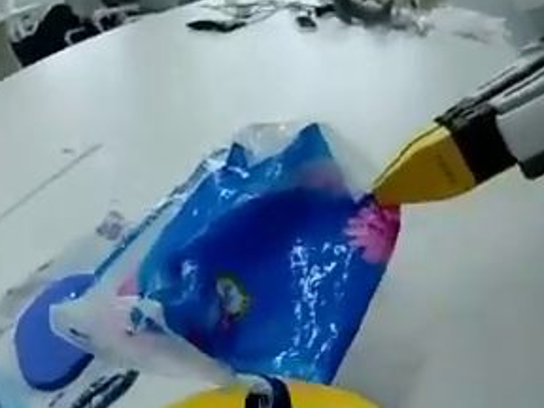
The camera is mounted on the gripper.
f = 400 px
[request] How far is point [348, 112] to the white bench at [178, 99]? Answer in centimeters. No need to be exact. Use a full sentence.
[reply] The distance from point [348, 112] to the white bench at [178, 99] is 26 cm.
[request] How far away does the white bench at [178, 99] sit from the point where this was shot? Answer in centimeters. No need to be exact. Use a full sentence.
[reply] The depth of the white bench at [178, 99] is 61 cm.
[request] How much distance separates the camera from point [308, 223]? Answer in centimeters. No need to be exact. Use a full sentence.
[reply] From the viewpoint of this photo, point [308, 223] is 17 cm away.
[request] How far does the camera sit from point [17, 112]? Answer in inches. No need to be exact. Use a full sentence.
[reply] Looking through the camera, point [17, 112] is about 25 in away.
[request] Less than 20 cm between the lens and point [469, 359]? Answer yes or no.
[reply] no
